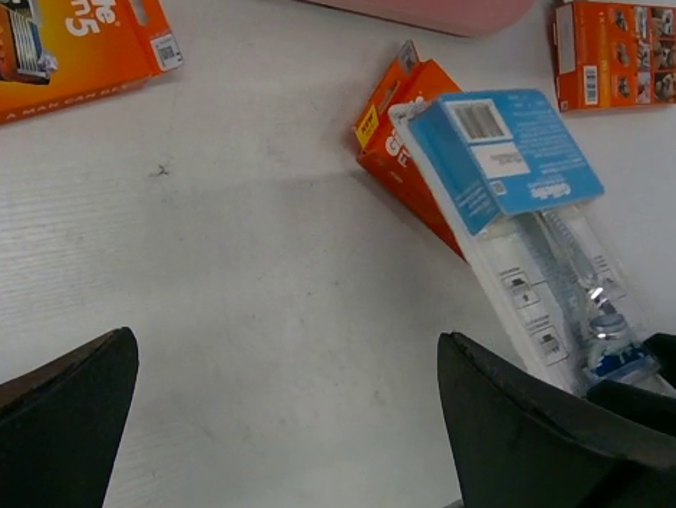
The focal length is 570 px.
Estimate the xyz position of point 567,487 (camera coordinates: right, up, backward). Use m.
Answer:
(0.031, -0.032, -0.077)

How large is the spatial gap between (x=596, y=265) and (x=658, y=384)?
65mm

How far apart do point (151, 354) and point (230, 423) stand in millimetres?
71

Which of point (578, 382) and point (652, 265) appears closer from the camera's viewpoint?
point (578, 382)

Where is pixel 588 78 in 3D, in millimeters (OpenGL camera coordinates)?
(234, 164, -545)

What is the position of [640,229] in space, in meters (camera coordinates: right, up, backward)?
(0.320, 0.025, -0.613)

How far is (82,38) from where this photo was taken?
1.054 feet

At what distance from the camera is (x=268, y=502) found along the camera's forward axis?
1.234 ft

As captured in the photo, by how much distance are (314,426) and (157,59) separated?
0.871 ft

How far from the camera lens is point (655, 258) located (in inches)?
24.50

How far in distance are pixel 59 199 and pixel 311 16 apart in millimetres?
229

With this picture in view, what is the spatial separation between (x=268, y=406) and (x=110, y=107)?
8.67 inches

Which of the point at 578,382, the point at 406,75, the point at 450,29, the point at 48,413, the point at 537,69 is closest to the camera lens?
the point at 48,413

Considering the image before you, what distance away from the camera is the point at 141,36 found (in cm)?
34.0

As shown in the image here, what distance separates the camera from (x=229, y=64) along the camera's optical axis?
0.392 metres

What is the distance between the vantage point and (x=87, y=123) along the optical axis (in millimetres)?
340

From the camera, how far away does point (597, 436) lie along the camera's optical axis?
0.265ft

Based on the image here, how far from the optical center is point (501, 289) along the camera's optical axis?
25.8cm

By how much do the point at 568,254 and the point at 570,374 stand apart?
67 mm

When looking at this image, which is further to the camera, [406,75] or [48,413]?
[406,75]

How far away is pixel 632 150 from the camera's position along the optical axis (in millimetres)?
617

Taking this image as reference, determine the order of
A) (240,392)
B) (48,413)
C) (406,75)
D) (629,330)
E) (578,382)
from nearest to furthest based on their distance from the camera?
1. (48,413)
2. (578,382)
3. (629,330)
4. (240,392)
5. (406,75)

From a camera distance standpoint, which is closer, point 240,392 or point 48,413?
point 48,413
